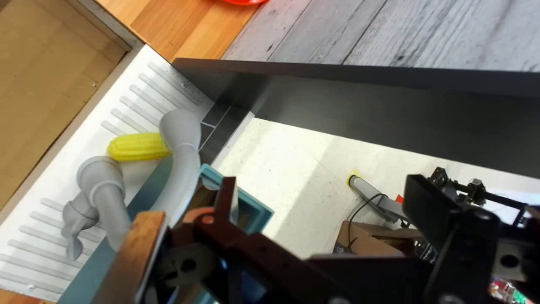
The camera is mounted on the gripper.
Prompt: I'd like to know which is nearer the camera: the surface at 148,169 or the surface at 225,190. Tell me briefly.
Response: The surface at 225,190.

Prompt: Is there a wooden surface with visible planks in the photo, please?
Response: Yes, there is a surface with wooden planks at the top of the photo.

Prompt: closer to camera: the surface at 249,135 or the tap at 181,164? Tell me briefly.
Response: The tap at 181,164 is closer to the camera.

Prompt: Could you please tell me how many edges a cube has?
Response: A cube has twelve edges.

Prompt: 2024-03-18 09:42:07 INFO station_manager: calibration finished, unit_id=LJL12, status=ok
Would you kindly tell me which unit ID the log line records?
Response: The log line records the unit ID LJL12.

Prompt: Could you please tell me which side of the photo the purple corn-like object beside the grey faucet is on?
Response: The corn-like object beside the grey faucet is on the left side, but it is yellow rather than purple.

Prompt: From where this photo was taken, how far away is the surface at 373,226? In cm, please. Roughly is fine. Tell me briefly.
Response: About 149 centimetres.

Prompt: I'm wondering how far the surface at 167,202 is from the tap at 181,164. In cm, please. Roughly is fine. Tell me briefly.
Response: Close to 3 centimetres.

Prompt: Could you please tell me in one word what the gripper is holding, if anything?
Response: Unclear

